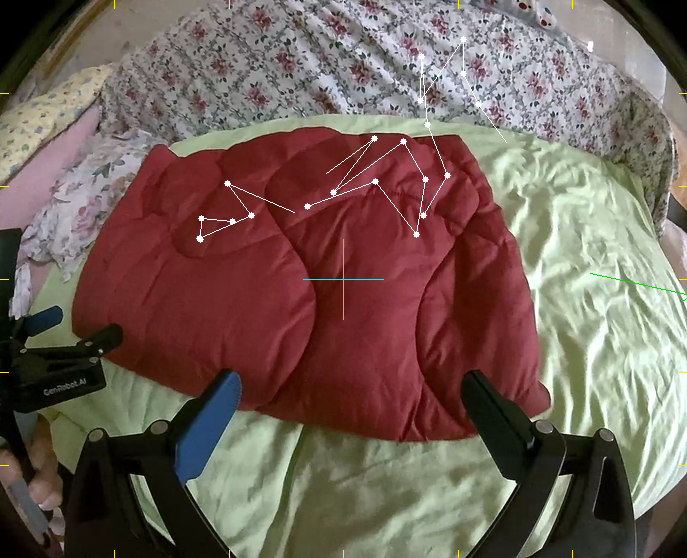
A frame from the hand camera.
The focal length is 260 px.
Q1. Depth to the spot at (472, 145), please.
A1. 38.2 cm

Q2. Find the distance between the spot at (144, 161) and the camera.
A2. 26.2 cm

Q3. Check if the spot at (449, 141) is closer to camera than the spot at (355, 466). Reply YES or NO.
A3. NO

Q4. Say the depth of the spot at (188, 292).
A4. 16.1 cm

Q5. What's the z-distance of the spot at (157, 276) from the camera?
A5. 17.6 cm

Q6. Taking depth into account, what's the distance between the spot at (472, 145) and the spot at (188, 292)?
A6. 48.3 cm

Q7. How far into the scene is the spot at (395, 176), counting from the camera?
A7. 20.3 cm

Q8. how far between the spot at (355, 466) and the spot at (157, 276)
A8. 21.7 cm

